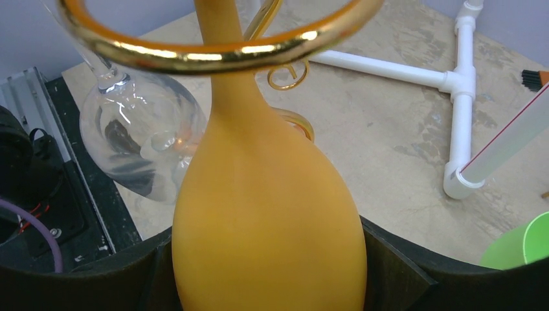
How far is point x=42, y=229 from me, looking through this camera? Roughly 36.6 centimeters from the viewpoint.
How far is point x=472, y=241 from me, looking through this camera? Roughly 34.7 centimeters from the viewpoint.
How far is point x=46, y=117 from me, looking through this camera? Roughly 49.2 centimeters from the viewpoint.
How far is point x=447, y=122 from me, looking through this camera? Roughly 44.0 centimeters from the viewpoint.
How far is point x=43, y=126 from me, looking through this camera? Roughly 48.3 centimeters from the viewpoint.
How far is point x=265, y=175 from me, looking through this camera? Roughly 7.2 centimeters from the viewpoint.
